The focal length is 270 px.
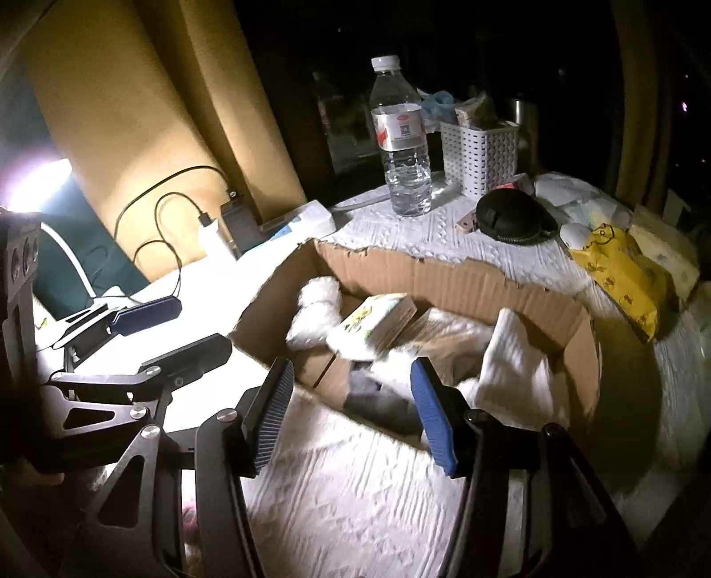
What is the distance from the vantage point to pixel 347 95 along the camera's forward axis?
47.0cm

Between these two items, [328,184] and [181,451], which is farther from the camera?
[328,184]

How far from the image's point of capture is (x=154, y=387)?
0.091 m

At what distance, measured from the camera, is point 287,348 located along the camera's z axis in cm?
25.8

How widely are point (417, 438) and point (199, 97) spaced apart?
1.349 ft

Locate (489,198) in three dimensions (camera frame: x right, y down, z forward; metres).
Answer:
(0.172, -0.115, 0.298)

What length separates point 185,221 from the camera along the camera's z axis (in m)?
0.334

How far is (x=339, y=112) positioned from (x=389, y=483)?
2.069 feet

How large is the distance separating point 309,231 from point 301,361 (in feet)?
0.623

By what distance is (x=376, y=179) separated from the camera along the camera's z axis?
1.547 ft

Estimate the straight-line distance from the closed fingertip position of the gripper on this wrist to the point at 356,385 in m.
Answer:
0.087

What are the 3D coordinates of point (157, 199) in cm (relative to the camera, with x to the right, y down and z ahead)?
(-26.6, -12.4, 29.1)

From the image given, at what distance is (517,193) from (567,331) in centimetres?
19.7

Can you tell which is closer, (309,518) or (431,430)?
(431,430)

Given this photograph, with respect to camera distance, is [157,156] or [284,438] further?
[157,156]

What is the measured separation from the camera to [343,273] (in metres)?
0.270

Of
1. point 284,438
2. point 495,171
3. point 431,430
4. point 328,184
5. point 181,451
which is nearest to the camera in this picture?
point 181,451

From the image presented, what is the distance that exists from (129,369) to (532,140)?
71.2cm

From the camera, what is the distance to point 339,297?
251 millimetres

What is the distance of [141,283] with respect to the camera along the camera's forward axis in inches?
15.01

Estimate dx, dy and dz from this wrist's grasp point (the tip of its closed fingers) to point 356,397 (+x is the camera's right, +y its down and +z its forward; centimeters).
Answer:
(0.3, 4.8, 7.6)

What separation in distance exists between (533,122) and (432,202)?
0.787 ft

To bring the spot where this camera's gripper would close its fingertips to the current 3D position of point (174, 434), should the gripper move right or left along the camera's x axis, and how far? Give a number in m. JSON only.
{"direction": "left", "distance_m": 0.060}

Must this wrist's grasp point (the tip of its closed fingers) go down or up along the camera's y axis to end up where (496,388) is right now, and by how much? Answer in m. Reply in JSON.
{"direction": "down", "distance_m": 0.019}

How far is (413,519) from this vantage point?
139 mm

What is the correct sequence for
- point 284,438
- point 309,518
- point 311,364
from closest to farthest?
point 309,518 < point 284,438 < point 311,364

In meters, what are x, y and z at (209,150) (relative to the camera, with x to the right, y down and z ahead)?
(-0.182, -0.178, 0.282)
